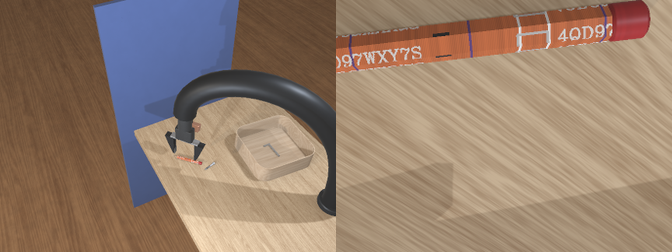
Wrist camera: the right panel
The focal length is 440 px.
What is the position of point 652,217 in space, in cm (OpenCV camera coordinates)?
(5.2, 3.2, 16.4)

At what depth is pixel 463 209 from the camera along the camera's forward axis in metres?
0.154

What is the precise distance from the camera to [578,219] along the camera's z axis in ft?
0.527

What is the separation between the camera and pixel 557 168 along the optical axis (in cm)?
15.2

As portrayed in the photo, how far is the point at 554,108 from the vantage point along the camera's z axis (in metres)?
0.144

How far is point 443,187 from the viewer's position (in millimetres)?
149

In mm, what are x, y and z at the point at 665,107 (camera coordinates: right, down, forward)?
(51, -6, 148)

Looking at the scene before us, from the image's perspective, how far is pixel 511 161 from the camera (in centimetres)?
14.9

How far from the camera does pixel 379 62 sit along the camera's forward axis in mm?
121

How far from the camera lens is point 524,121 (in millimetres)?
144

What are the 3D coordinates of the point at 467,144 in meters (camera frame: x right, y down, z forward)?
(-0.012, 0.006, 0.145)

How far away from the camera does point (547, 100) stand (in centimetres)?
14.2
